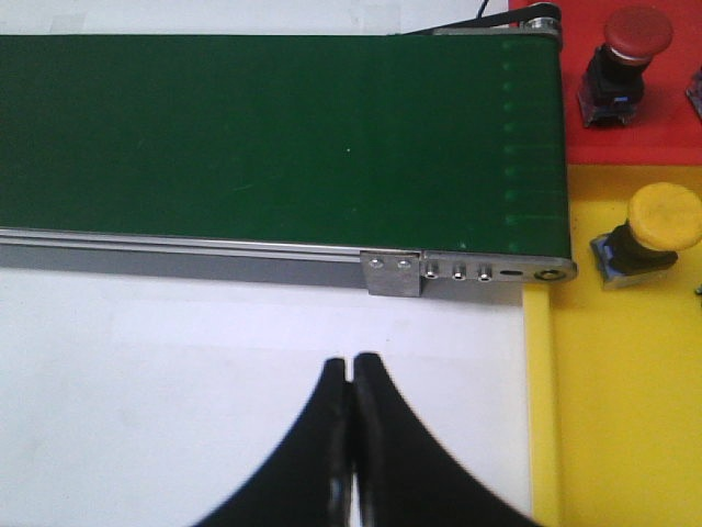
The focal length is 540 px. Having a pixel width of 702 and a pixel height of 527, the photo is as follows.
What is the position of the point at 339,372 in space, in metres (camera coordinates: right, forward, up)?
(-0.002, 0.103, -0.023)

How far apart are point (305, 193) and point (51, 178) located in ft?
0.53

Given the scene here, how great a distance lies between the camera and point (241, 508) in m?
0.06

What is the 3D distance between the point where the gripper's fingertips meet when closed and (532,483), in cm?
20.7

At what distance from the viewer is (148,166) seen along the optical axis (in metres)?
0.33

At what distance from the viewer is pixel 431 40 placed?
0.35m

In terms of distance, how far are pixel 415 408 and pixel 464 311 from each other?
0.07 m

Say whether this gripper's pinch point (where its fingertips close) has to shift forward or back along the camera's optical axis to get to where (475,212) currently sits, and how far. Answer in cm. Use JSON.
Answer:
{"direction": "forward", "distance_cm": 18.1}

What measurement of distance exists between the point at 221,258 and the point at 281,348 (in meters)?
0.07

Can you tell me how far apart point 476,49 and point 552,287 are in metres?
0.16

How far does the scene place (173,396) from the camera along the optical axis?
348mm

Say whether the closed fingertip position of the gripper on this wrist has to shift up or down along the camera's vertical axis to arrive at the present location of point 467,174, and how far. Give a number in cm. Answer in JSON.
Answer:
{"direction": "up", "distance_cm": 7.6}

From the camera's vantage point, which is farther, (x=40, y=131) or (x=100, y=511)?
(x=40, y=131)

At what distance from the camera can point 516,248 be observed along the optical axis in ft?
0.94

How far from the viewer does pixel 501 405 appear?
1.058 feet

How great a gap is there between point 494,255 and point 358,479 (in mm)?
209

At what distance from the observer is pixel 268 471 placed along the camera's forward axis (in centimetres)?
7.3

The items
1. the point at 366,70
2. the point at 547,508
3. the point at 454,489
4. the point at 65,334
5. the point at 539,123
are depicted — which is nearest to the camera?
the point at 454,489

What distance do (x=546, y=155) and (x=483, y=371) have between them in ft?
0.44

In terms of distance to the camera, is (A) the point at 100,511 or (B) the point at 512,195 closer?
(B) the point at 512,195

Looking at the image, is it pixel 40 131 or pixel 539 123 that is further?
pixel 40 131

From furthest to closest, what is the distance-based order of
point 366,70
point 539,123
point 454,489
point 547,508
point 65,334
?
point 65,334 → point 366,70 → point 539,123 → point 547,508 → point 454,489

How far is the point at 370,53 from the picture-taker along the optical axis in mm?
348

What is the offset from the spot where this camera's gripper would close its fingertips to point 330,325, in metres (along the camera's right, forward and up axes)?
(-0.014, 0.239, -0.017)

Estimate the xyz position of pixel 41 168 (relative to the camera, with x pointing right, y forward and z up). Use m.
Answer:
(-0.191, 0.341, 0.051)

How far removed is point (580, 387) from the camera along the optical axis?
320mm

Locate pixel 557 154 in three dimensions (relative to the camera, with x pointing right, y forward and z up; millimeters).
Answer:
(119, 307, 55)
